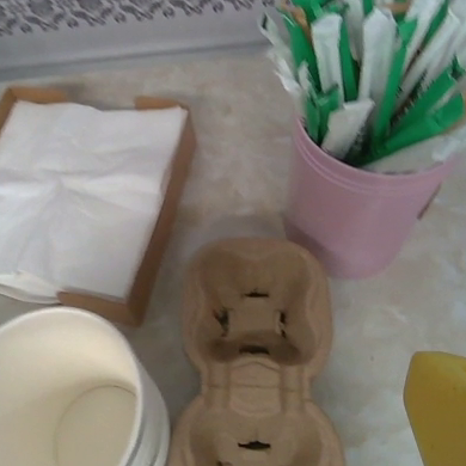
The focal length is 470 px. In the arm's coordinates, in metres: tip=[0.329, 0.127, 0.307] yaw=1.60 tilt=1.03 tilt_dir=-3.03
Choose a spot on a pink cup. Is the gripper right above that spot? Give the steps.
Pink cup: pixel (351, 224)
Where the gripper would land: (247, 463)
Error right in the picture ≈ 0.085 m
Error up in the picture ≈ 0.145 m
Picture right, in the arm's axes = (cos(yaw), sin(yaw)) = (cos(1.60), sin(1.60)) = (-0.029, 1.000)
Picture up, in the arm's axes = (-sin(yaw), cos(yaw)) = (-1.000, -0.029)
Move = error right * picture right + error up * picture up = 0.085 * (-0.029, 1.000) + 0.145 * (-1.000, -0.029) = (-0.147, 0.081) m
New position = tip + move = (0.329, 0.127) + (-0.147, 0.081) = (0.182, 0.208) m
Length of the move = sqrt((-0.147)^2 + 0.081^2) = 0.168 m
Lined up (within 0.02 m)? 0.168 >= 0.02, so no
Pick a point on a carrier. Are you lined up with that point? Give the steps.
Carrier: pixel (252, 313)
Where the gripper would land: (247, 463)
Error right in the picture ≈ 0.011 m
Error up in the picture ≈ 0.104 m
Picture right, in the arm's axes = (cos(yaw), sin(yaw)) = (cos(1.60), sin(1.60)) = (-0.029, 1.000)
Picture up, in the arm's axes = (-sin(yaw), cos(yaw)) = (-1.000, -0.029)
Move = error right * picture right + error up * picture up = 0.011 * (-0.029, 1.000) + 0.104 * (-1.000, -0.029) = (-0.104, 0.008) m
New position = tip + move = (0.329, 0.127) + (-0.104, 0.008) = (0.225, 0.135) m
Length of the move = sqrt((-0.104)^2 + 0.008^2) = 0.104 m
Lined up (within 0.02 m)? 0.104 >= 0.02, so no
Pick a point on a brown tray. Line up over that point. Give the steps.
Brown tray: pixel (166, 206)
Where the gripper would land: (247, 463)
Error right in the picture ≈ -0.059 m
Error up in the picture ≈ 0.205 m
Picture right, in the arm's axes = (cos(yaw), sin(yaw)) = (cos(1.60), sin(1.60)) = (-0.029, 1.000)
Picture up, in the arm's axes = (-sin(yaw), cos(yaw)) = (-1.000, -0.029)
Move = error right * picture right + error up * picture up = -0.059 * (-0.029, 1.000) + 0.205 * (-1.000, -0.029) = (-0.203, -0.065) m
New position = tip + move = (0.329, 0.127) + (-0.203, -0.065) = (0.126, 0.062) m
Length of the move = sqrt((-0.203)^2 + (-0.065)^2) = 0.213 m
Lined up before the move (within 0.02 m)? 0.213 >= 0.02, so no
